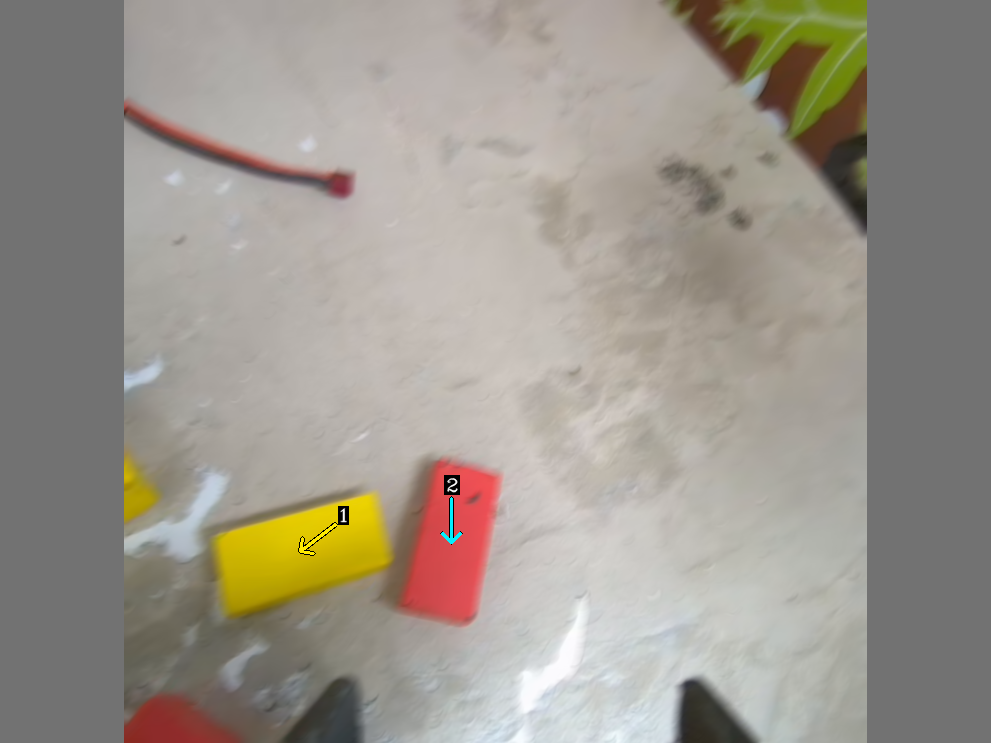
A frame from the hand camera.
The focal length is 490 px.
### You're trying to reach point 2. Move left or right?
Left.

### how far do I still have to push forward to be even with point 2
Roughly 10.2 centimeters.

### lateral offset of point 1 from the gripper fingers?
Left: 8.0 centimeters.

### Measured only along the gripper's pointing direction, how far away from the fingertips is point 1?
Roughly 8.6 centimeters.

